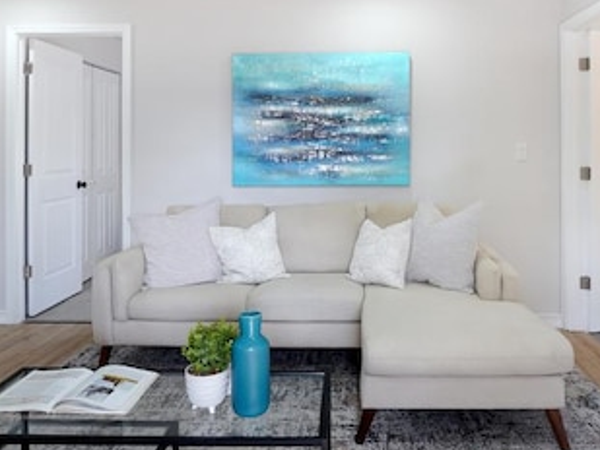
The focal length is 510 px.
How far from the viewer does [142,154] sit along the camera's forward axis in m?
3.67

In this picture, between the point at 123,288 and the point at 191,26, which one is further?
the point at 191,26

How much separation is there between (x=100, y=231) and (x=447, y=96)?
3.45 metres

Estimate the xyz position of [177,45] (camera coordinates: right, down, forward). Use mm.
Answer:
(-837, -1273, 3557)

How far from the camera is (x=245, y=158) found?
11.6ft

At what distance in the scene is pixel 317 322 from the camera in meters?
2.74

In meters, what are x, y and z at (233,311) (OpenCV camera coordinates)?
(-0.33, 0.44, 2.80)

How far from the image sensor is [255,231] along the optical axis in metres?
3.09

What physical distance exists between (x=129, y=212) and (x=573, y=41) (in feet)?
10.7

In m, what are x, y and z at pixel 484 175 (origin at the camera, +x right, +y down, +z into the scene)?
(1.29, -0.35, 3.37)

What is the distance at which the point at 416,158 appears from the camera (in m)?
3.42

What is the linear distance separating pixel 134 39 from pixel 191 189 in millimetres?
1120

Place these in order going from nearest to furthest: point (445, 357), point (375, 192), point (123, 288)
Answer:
point (445, 357)
point (123, 288)
point (375, 192)

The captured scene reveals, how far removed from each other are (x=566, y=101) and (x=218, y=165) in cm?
243

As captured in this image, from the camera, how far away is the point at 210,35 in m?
3.52

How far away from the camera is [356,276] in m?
2.93

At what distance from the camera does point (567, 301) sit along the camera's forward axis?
332 cm

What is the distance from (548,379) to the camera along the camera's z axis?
202 centimetres

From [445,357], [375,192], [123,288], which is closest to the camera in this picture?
[445,357]

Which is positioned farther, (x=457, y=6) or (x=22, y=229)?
(x=22, y=229)

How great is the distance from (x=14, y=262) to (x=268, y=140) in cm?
200

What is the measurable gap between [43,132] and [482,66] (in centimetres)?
324
